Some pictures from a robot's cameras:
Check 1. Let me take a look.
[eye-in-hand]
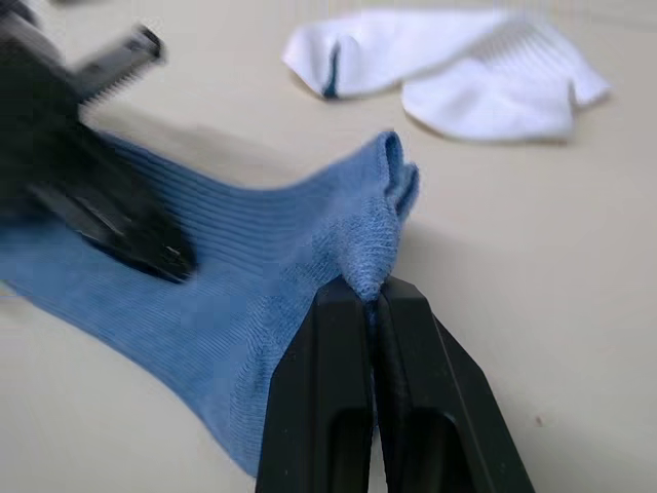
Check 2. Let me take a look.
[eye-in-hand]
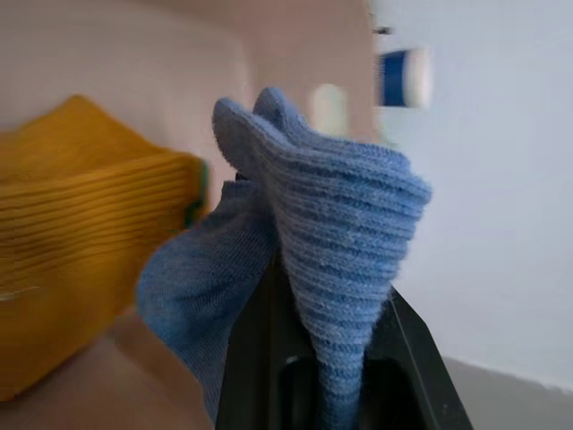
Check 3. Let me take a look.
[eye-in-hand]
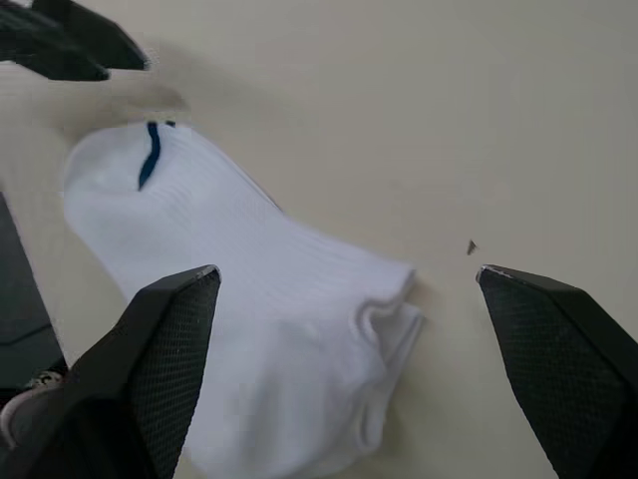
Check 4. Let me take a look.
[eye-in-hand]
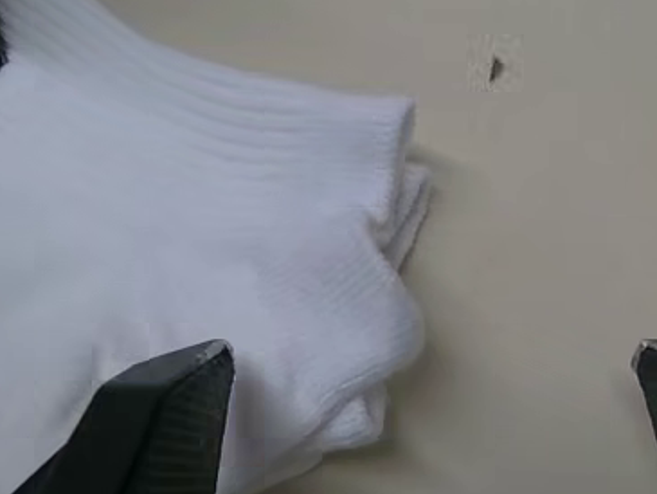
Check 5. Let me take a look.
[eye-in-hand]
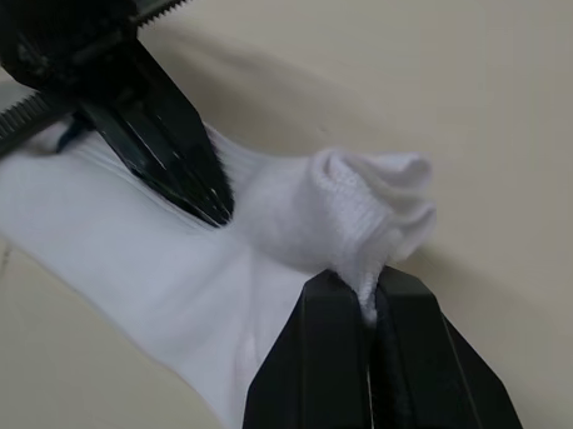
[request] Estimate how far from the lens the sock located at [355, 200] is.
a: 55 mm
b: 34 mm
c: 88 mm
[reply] c
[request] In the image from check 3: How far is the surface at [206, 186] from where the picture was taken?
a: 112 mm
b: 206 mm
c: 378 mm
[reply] b
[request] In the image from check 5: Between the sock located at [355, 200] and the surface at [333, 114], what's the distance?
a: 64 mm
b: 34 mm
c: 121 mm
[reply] c
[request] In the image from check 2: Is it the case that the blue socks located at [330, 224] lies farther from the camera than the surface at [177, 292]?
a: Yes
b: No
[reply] b
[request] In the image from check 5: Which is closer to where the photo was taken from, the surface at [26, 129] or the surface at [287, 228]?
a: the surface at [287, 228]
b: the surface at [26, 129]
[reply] a
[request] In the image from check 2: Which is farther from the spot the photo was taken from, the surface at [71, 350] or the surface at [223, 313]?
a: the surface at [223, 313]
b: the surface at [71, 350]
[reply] b
